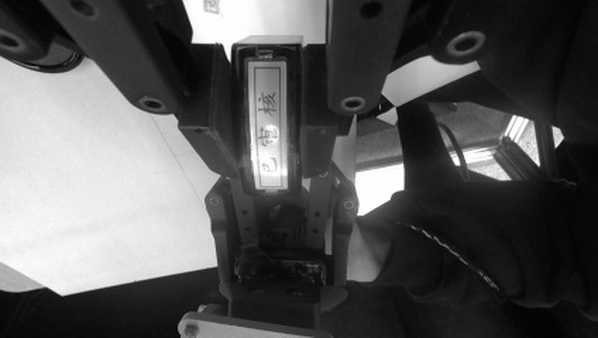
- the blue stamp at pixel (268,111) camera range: 80 millimeters
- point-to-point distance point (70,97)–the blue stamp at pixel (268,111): 272 millimeters
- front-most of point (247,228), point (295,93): point (295,93)
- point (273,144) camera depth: 83 millimeters
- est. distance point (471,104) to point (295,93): 1408 millimeters
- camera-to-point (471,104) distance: 1267 millimeters
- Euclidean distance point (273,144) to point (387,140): 1310 millimeters
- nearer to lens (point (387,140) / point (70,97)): point (70,97)
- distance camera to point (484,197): 291 millimeters
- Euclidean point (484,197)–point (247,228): 238 millimeters
